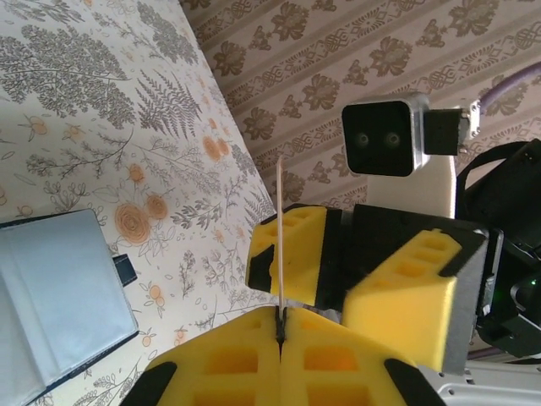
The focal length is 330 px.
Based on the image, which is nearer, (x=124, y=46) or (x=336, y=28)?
(x=124, y=46)

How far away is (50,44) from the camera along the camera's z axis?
28.9cm

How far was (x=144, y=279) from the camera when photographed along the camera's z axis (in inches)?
11.32

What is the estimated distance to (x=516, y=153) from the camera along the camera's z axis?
207 mm

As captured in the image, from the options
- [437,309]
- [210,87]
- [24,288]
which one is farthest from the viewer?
[210,87]

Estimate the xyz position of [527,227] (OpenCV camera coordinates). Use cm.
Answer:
(15.6, 1.4, 20.0)

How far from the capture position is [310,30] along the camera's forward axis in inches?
23.47

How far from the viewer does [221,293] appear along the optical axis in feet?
1.247

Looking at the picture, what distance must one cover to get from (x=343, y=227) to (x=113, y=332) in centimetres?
17.4

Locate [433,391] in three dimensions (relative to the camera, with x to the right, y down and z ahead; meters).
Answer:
(0.026, 0.031, 0.054)

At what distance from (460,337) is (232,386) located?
10.1cm

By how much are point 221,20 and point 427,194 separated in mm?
608

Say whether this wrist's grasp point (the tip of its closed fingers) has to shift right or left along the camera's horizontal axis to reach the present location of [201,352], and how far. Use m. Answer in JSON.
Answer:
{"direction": "left", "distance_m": 0.017}

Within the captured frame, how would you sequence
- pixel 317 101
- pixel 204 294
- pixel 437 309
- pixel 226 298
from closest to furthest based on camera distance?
pixel 437 309, pixel 204 294, pixel 226 298, pixel 317 101

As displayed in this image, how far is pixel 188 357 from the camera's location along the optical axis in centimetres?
6.5

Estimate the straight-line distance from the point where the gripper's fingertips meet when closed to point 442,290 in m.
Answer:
0.057

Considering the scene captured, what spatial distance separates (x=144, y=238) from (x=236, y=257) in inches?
6.12

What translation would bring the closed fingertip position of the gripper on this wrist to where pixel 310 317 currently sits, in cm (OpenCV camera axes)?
(0.7, -0.6, -1.2)

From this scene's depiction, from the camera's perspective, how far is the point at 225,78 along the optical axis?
2.182ft

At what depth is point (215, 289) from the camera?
373mm

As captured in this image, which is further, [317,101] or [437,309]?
[317,101]

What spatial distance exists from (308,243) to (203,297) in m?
0.203

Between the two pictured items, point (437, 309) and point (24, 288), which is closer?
point (437, 309)

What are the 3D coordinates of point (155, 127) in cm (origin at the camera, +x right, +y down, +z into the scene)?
(-13.8, -8.9, 38.3)

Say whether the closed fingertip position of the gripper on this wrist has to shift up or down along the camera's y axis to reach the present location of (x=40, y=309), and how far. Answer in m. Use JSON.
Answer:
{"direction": "down", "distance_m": 0.029}

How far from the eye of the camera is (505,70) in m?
0.529

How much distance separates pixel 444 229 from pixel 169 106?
378 millimetres
